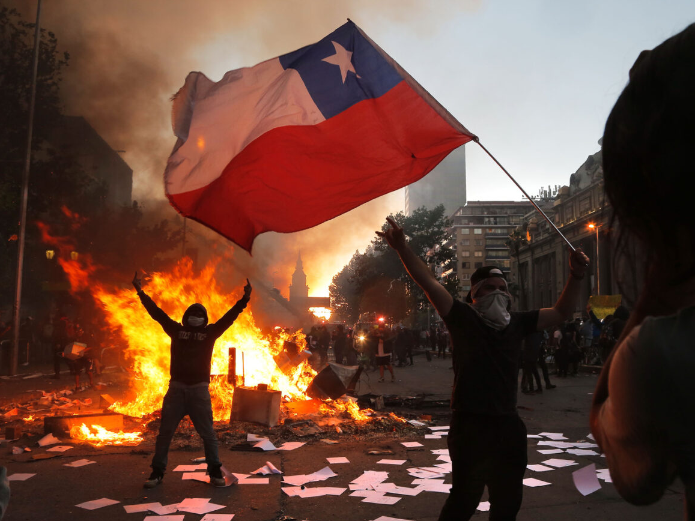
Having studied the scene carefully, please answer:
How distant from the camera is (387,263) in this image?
211 ft

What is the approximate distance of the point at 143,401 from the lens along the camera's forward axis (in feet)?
37.1

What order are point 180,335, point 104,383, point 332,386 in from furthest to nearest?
point 104,383 > point 332,386 > point 180,335

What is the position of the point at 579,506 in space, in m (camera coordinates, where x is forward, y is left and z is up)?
(5.33, -2.20, -2.34)

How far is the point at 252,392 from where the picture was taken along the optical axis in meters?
9.97

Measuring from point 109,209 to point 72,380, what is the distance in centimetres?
2021

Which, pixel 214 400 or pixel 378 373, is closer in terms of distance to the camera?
pixel 214 400

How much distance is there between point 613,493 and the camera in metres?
5.75

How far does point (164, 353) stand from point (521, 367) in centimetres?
1119

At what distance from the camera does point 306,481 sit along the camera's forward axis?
21.4ft

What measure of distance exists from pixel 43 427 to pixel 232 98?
712 cm

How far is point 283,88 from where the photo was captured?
17.8 ft

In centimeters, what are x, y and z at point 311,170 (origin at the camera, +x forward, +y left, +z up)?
(534, 34, 85)

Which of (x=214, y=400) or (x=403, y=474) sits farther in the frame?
(x=214, y=400)

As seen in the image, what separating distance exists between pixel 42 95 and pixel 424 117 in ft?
85.8

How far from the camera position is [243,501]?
5.70 m

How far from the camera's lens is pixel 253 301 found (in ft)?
140

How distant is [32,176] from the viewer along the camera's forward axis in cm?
2634

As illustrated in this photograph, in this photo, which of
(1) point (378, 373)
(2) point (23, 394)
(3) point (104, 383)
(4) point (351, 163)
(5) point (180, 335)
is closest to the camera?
(4) point (351, 163)

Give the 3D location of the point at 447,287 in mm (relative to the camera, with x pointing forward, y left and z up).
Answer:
(66299, -11824, -3140)

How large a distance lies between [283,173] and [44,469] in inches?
199

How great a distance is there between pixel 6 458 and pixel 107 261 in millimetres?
27728

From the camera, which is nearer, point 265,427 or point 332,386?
point 265,427
